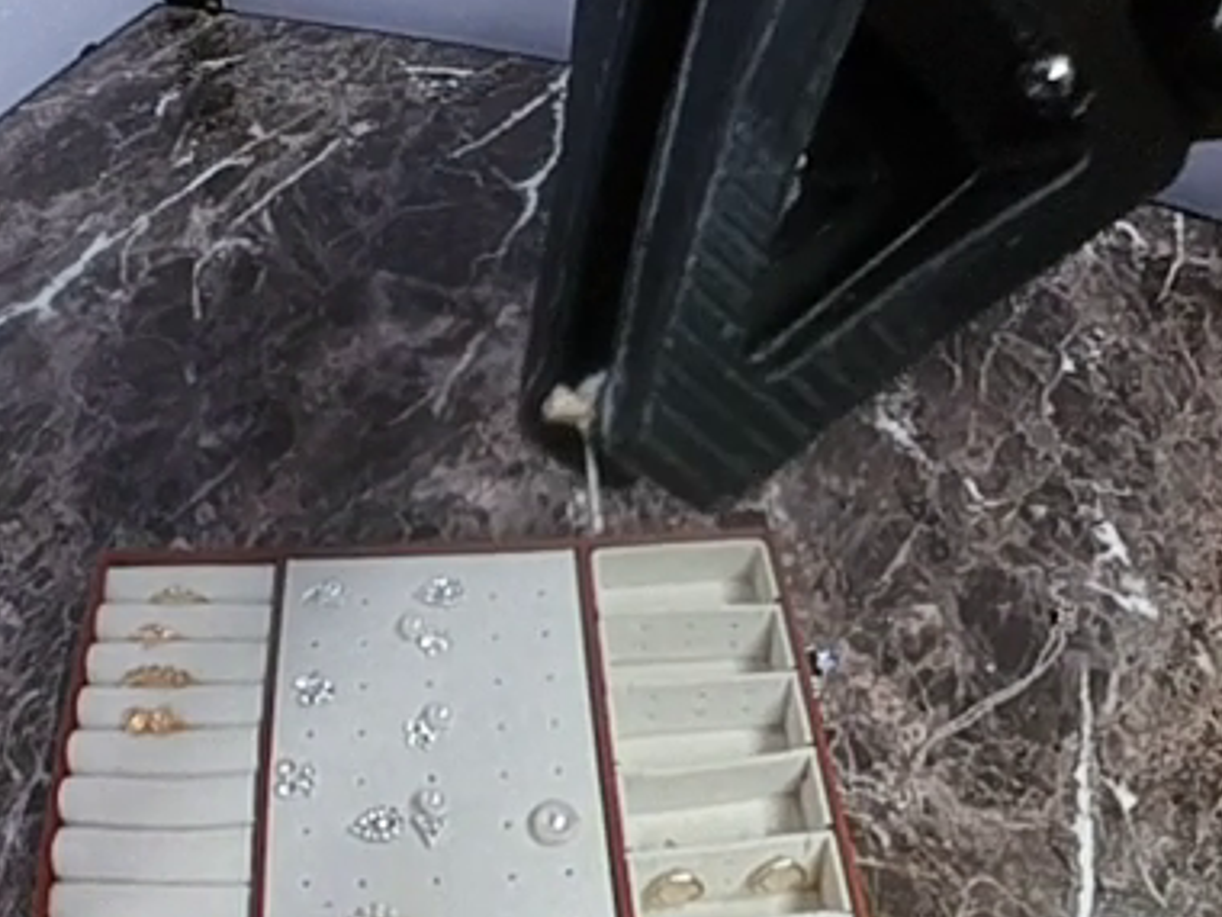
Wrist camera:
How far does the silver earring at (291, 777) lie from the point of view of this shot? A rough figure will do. Approximately 27 cm
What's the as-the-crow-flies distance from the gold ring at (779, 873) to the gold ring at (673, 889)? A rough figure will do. Approximately 3 cm
